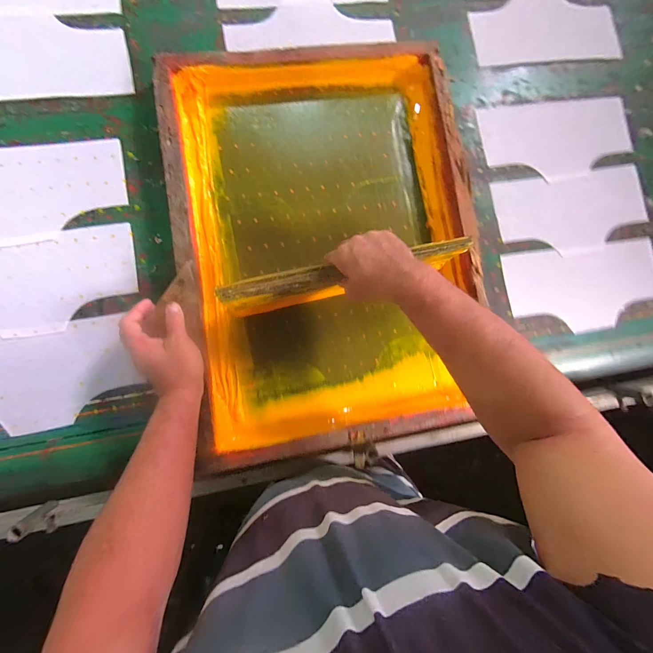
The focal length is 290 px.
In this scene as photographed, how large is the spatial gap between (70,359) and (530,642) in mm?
630

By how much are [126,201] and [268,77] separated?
0.34 metres

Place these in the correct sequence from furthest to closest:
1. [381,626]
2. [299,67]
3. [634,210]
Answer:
[634,210]
[299,67]
[381,626]

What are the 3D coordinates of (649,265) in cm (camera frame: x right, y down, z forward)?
(66.5, -12.5, 59.3)

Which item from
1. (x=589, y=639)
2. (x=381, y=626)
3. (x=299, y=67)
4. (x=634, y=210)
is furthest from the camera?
(x=634, y=210)

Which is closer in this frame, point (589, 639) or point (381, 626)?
point (589, 639)

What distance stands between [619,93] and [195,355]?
1012 millimetres

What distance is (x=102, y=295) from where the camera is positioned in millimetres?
492

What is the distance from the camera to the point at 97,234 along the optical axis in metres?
0.50

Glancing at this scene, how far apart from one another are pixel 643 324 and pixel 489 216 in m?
0.39

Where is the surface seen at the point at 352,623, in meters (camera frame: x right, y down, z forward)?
(0.018, 0.200, 0.195)

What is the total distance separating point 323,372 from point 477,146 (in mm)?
548

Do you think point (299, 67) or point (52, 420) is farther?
point (299, 67)

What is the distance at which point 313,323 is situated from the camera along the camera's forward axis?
1.688 feet

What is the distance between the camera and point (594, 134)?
604 millimetres

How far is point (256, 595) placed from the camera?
25.9 cm

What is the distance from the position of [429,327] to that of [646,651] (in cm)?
25.9

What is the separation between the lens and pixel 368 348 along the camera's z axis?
1.715 ft

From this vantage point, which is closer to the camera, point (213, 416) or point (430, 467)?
point (213, 416)

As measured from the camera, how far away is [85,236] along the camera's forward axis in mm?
495

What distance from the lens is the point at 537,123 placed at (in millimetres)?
601

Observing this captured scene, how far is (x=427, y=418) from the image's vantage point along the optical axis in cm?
47.8

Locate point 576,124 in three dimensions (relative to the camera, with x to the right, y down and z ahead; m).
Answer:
(0.524, -0.424, 0.604)
